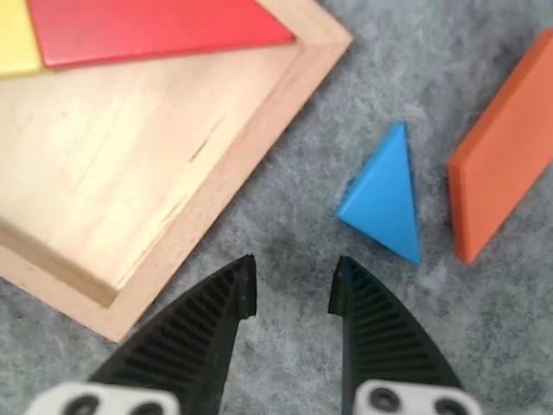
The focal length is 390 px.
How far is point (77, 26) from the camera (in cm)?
10.4
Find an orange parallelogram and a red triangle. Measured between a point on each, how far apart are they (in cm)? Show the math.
Orange parallelogram: pixel (500, 165), depth ≈ 12.1 cm
Red triangle: pixel (147, 26), depth ≈ 10.5 cm
Gap in the image plane ≈ 11.0 cm
Depth gap = 12.1 − 10.5 = 1.6 cm
Straight-line distance = √(gap in the image plane² + depth gap²) = √(11.0² + 1.6²) = 11.1 cm
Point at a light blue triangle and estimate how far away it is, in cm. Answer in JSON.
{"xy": [384, 203], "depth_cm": 12.3}
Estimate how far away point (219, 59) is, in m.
0.114
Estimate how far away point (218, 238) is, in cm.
13.1
